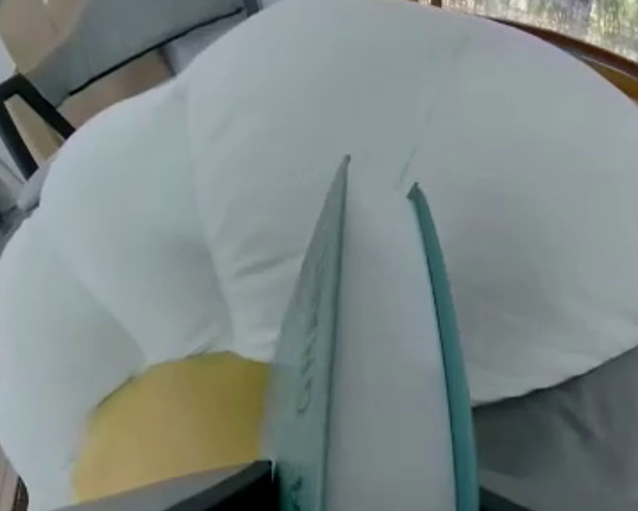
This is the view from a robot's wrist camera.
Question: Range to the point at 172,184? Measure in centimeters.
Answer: 26.0

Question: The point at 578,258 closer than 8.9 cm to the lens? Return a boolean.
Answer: false

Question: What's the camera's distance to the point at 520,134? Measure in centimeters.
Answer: 14.1

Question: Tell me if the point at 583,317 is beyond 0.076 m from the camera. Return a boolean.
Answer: true

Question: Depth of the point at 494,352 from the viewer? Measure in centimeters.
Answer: 14.7

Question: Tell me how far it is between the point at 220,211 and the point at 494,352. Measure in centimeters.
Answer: 25.4

